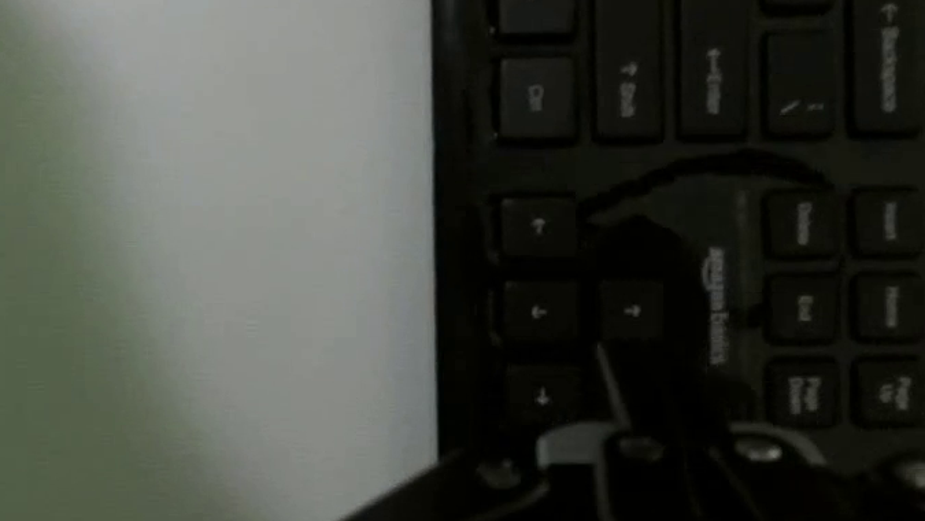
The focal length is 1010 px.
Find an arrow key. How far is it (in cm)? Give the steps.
Position in the image: (540, 310)
Edge pixels: (500, 313), (577, 313)
Span in the image = 577 - 500 = 77 px
Physical span ≈ 1.7 cm
Depth = focal length × physical span / span in the image = 1010 × 1.7 / 77 = 22.3 cm
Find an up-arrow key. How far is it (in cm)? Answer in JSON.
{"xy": [635, 307], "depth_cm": 22.5}
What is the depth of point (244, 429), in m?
0.234
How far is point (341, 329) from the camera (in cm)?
23.4
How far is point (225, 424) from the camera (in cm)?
23.3
